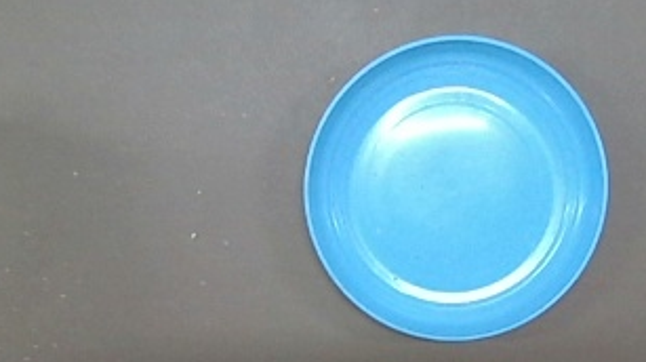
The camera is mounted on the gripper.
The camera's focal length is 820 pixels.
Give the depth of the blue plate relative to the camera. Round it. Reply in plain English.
Roughly 0.55 metres.

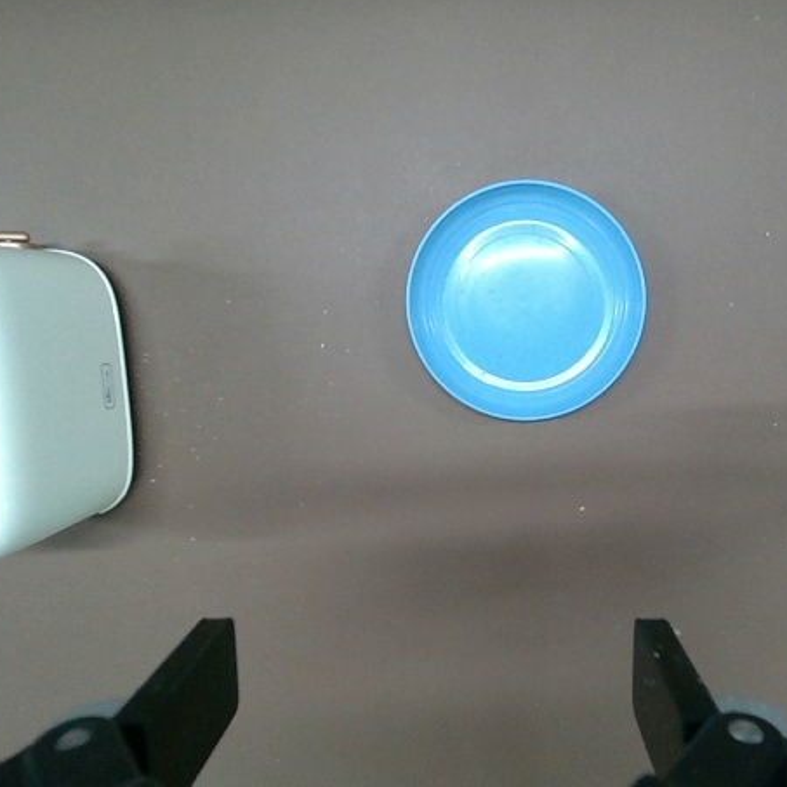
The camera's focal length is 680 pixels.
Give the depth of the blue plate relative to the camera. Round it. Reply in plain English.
Roughly 0.57 metres.

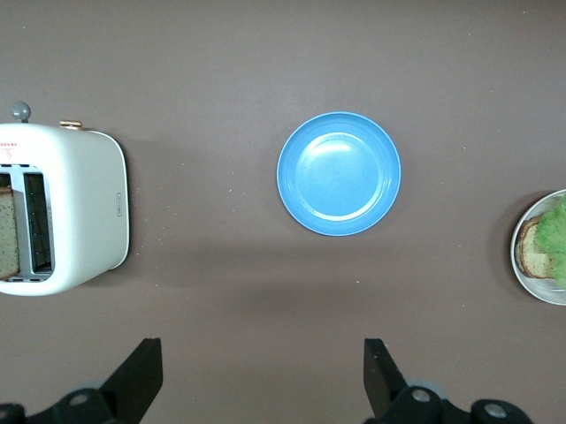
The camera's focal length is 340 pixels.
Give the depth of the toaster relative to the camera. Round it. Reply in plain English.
Roughly 0.42 metres.

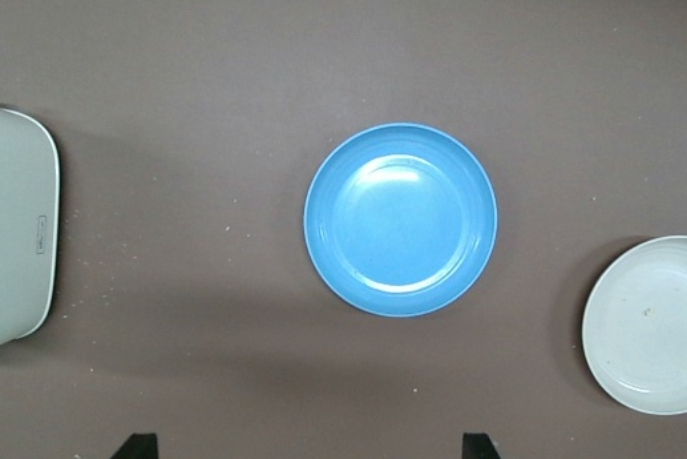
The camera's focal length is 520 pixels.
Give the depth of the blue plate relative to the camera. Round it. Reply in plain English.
Roughly 0.54 metres.

